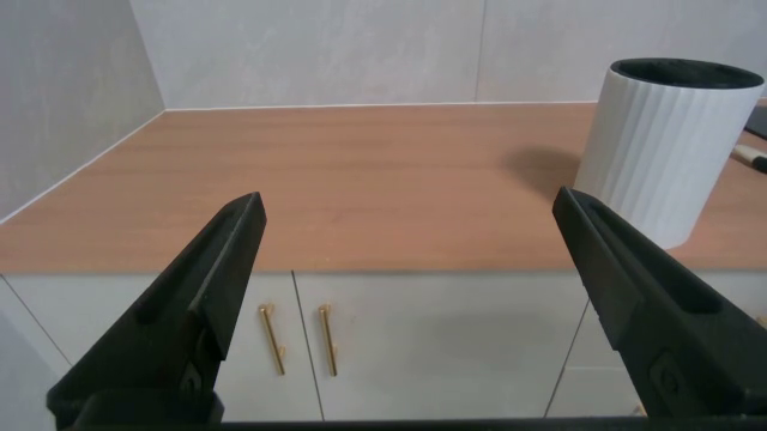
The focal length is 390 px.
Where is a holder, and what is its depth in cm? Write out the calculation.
Location: (671, 144)
Endpoints: (598, 104), (723, 167)
Size in the image = √((723 − 598)² + (167 − 104)²) = 140 px
True size ≈ 14.8 cm
Distance = focal length × true size ÷ size in the image = 390 × 14.8 ÷ 140 = 41.2 cm
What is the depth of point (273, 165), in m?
0.68
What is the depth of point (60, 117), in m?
0.66
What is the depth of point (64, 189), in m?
0.63
